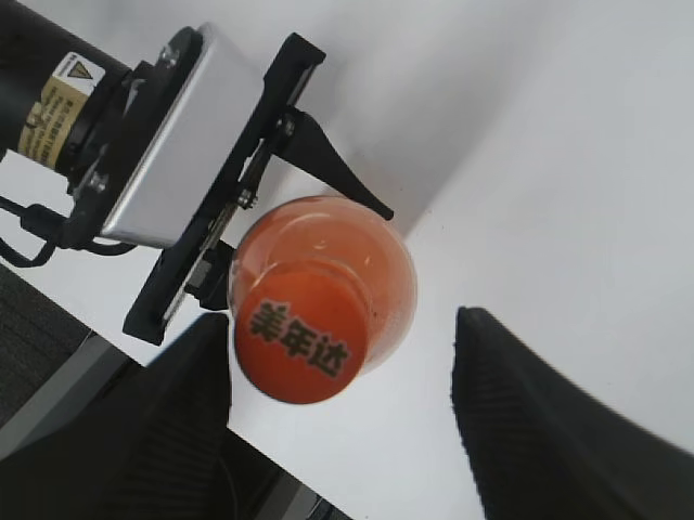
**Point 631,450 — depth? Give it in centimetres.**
6.9 centimetres

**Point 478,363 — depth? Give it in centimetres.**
10.1 centimetres

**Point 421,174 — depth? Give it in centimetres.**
34.4 centimetres

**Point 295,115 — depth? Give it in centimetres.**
24.8 centimetres

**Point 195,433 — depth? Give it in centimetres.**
9.5 centimetres

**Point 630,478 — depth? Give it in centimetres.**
6.2 centimetres

